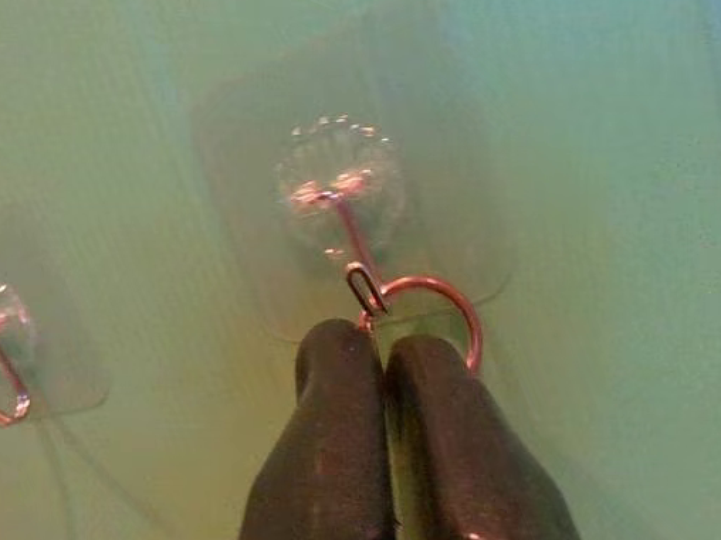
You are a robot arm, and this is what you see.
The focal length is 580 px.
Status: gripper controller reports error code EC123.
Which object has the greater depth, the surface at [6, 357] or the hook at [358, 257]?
surface at [6, 357]
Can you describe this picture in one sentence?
Two dark gripper fingertips reach up to a metal ring by a hook on a clear adhesive pad, stuck to a greenish surface, with part of a similar hook at the left edge.
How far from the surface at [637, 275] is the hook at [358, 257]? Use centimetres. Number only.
5.0
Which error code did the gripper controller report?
EC123
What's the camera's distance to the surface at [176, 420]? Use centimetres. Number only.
14.2
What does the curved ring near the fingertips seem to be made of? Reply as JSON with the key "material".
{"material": "metal"}
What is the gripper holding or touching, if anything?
A metal ring
